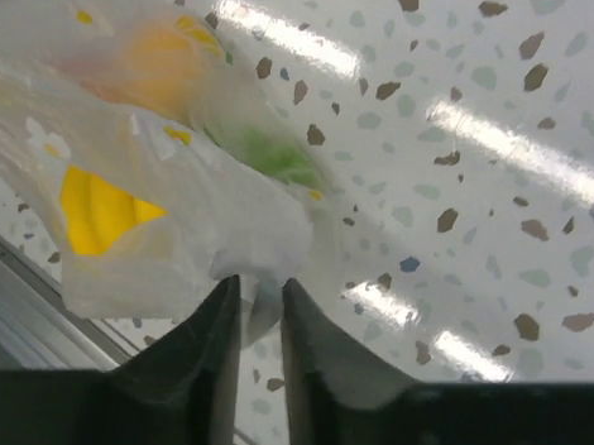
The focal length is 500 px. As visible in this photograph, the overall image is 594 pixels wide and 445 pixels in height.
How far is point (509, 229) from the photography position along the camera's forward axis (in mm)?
382

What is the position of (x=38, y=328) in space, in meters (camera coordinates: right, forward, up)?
(-0.300, 0.554, -0.122)

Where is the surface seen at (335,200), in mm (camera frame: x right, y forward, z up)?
(32, 427, 19)

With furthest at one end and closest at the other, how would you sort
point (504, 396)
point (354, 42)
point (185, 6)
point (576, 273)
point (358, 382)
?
point (185, 6) > point (354, 42) > point (576, 273) > point (358, 382) > point (504, 396)

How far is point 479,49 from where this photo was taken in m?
0.38

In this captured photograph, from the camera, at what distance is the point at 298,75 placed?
431 mm

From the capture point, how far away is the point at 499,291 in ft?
1.27

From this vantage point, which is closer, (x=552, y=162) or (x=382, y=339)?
(x=552, y=162)

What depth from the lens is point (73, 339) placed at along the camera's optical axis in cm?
53.7

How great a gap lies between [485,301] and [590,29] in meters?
0.21

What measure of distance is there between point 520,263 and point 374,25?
217 mm

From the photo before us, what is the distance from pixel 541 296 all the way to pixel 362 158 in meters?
0.17

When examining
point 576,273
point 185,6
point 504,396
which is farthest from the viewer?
point 185,6

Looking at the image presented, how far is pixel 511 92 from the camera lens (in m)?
0.38

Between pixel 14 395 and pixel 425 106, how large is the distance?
1.306 feet

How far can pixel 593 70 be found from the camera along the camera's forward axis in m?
0.36

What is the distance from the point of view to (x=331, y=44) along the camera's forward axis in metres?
0.42

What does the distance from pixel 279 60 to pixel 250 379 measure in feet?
0.96

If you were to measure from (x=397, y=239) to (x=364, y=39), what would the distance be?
165mm

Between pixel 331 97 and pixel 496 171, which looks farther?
pixel 331 97

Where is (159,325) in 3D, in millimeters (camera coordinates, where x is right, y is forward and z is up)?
(-139, 495, -104)

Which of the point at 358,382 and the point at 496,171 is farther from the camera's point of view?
the point at 496,171

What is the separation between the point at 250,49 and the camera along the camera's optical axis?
1.459 feet
